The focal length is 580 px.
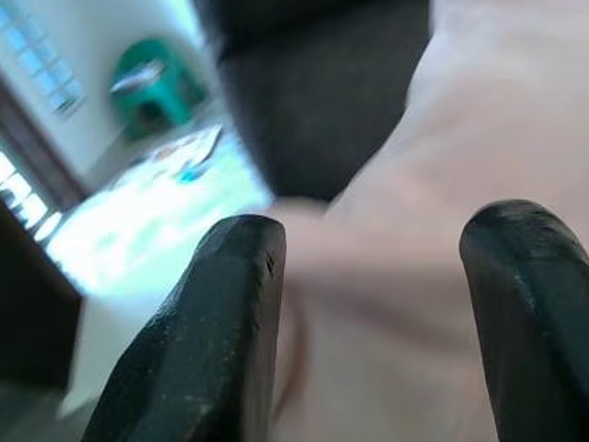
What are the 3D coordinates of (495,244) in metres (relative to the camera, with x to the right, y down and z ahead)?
(0.031, 0.004, 0.086)

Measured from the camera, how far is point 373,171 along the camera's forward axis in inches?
10.23

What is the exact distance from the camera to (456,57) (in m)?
0.313

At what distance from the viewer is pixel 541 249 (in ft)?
0.252

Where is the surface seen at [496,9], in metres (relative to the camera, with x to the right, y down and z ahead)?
(0.124, -0.131, 0.337)

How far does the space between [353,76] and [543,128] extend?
0.311m

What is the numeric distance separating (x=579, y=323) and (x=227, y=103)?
0.579 meters

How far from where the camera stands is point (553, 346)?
6.3 cm

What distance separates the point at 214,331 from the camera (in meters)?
0.064

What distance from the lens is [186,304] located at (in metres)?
0.069

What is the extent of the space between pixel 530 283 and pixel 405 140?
211 mm

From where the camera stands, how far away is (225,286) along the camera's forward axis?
0.234 feet

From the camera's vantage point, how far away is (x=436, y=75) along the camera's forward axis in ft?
1.011

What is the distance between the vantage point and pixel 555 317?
65mm

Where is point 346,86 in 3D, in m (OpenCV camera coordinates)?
(0.048, -0.127, 0.532)

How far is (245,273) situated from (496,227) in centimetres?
4.3
